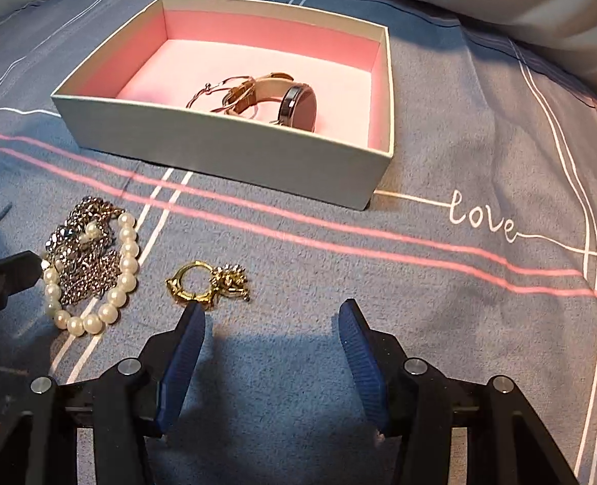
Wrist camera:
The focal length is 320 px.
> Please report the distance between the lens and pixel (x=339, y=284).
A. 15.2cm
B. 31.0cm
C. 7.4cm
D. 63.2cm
A. 15.2cm
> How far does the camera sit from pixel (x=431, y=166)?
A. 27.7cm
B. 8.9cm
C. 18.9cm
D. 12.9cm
C. 18.9cm
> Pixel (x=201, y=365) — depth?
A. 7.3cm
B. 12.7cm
B. 12.7cm
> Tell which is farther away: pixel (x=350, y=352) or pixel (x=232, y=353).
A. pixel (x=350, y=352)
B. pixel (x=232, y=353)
B. pixel (x=232, y=353)
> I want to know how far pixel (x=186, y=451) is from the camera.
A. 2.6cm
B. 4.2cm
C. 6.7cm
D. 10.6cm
D. 10.6cm
